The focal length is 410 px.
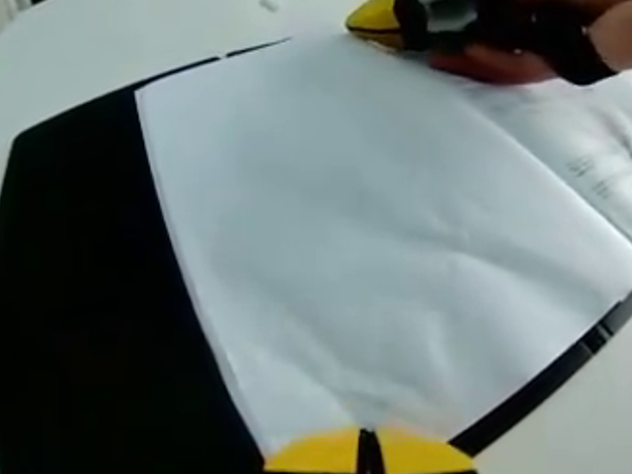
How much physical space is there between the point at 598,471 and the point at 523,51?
244mm

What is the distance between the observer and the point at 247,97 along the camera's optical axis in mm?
253

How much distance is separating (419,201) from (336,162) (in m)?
0.048

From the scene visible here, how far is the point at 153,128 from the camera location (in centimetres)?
23.9

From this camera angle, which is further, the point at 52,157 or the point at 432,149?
the point at 52,157

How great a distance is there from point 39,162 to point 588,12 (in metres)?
0.362

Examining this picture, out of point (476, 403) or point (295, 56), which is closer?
point (476, 403)

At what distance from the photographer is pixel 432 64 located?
10.48 inches

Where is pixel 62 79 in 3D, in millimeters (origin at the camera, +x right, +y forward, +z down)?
(-249, 317, -150)

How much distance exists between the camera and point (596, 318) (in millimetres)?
137

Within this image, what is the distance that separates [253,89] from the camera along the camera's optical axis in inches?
10.23

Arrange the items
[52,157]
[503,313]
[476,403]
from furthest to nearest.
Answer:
[52,157], [503,313], [476,403]

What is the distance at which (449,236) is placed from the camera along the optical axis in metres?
0.169

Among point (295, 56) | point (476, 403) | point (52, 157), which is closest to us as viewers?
point (476, 403)

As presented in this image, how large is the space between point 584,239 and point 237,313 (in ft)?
0.522

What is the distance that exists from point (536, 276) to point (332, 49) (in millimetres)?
230

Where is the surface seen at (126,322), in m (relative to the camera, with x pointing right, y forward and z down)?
(-0.078, 0.150, 0.034)

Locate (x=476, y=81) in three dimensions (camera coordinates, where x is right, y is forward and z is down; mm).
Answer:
(110, 255, -110)

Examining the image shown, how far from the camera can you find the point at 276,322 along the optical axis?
0.148 meters

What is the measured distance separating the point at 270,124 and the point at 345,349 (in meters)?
0.144

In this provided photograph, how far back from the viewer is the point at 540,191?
7.20 inches

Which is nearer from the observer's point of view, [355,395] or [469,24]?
[355,395]

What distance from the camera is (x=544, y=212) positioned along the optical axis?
6.84 inches
